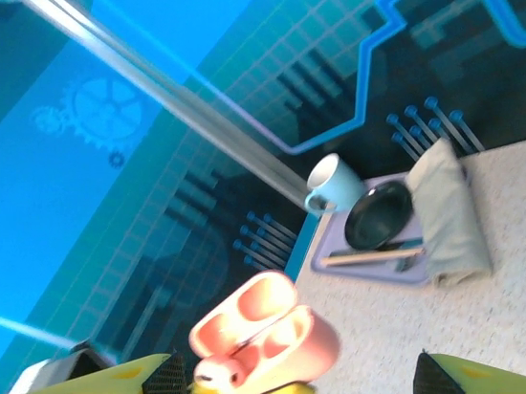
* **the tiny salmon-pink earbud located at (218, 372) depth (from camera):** 163 mm.
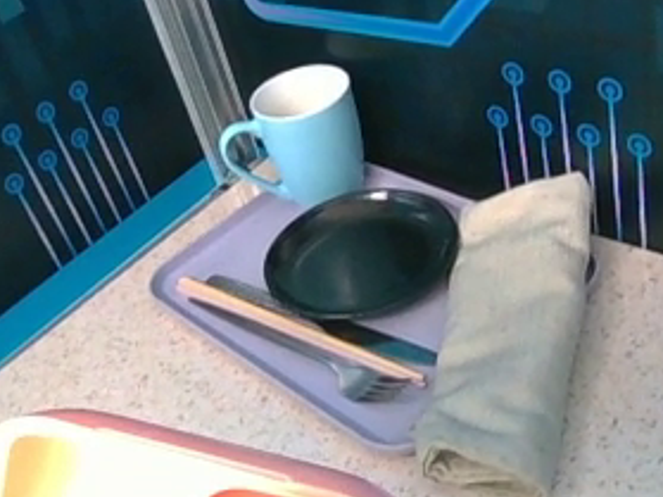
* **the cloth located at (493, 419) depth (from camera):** 527 mm.
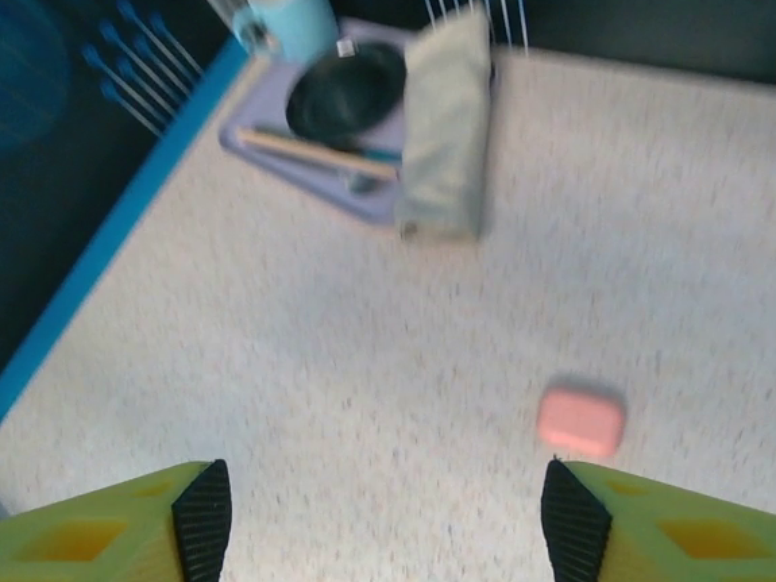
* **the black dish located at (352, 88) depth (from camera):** 612 mm.
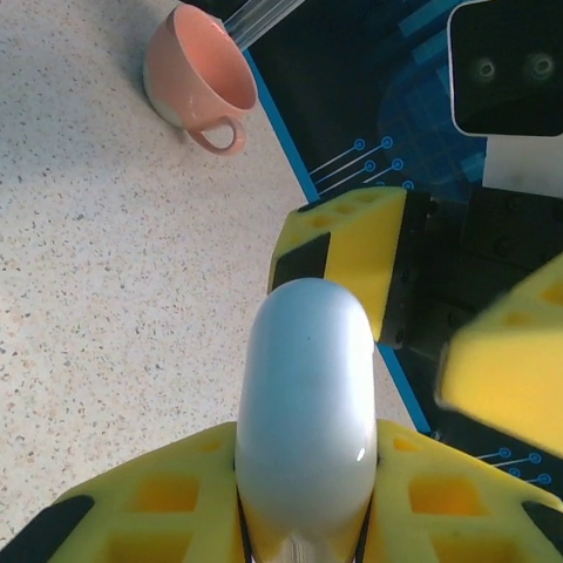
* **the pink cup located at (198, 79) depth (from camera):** 416 mm.
